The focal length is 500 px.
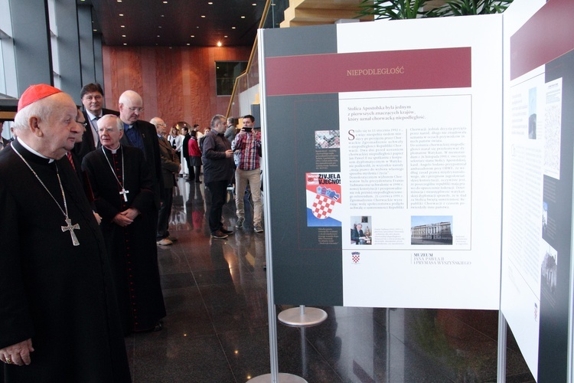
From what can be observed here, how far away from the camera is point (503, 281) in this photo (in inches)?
89.9

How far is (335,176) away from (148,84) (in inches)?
829

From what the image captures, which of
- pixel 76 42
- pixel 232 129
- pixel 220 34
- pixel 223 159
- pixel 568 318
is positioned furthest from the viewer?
pixel 220 34

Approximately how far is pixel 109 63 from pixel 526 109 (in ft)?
72.4

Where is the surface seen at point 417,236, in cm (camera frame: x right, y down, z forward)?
(62, 21, 238)

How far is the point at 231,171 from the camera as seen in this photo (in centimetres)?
727

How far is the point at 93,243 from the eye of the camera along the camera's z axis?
2164mm

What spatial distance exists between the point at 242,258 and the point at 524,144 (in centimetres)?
441

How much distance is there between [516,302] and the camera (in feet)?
6.53

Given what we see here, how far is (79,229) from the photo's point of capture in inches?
82.9

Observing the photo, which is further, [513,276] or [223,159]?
[223,159]

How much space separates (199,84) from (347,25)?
2095 cm

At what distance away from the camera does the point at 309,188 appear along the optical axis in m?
2.44

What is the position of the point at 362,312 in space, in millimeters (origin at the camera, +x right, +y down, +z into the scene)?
(619, 990, 4102)

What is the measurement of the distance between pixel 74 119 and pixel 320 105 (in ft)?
3.59

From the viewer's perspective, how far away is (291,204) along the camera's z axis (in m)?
2.46

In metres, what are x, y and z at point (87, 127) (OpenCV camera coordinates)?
(-1.64, -0.53, 4.11)

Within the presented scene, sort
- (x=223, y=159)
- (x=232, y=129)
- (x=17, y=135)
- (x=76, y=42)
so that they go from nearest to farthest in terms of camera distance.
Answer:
(x=17, y=135)
(x=223, y=159)
(x=232, y=129)
(x=76, y=42)

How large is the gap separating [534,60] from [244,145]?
5.69 meters

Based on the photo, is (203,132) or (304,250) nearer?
(304,250)

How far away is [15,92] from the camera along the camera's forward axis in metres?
6.39

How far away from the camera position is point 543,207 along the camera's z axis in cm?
151

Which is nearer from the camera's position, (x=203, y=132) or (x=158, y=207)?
(x=158, y=207)
